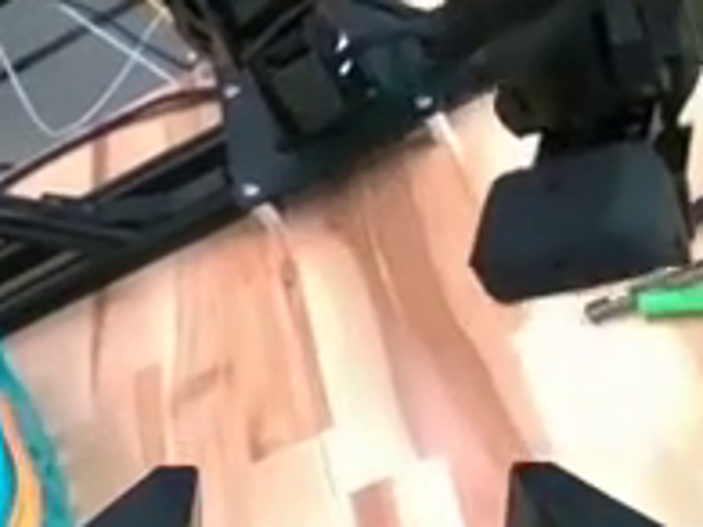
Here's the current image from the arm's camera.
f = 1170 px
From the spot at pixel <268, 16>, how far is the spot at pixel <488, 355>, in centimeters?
About 22.0 centimeters.
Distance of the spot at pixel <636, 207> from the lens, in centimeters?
About 37.3 centimeters.
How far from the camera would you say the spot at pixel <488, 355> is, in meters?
About 0.524 meters.
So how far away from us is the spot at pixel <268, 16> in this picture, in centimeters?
About 61.7 centimeters.
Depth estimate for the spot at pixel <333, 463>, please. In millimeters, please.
About 520 millimeters.
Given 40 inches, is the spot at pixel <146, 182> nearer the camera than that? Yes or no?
Yes.
